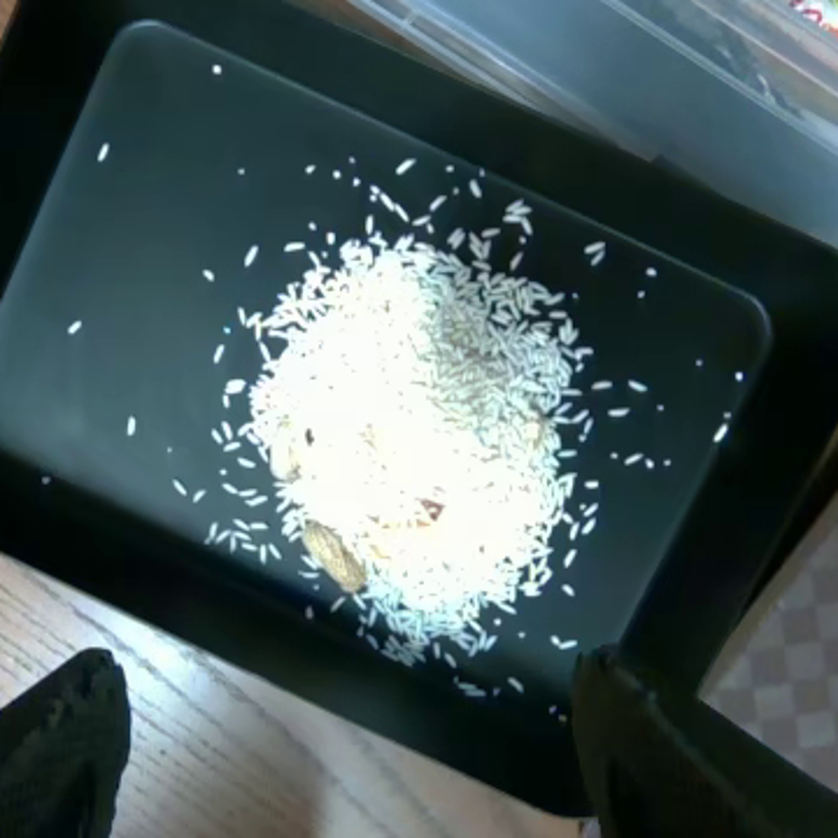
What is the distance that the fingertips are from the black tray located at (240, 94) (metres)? 0.221
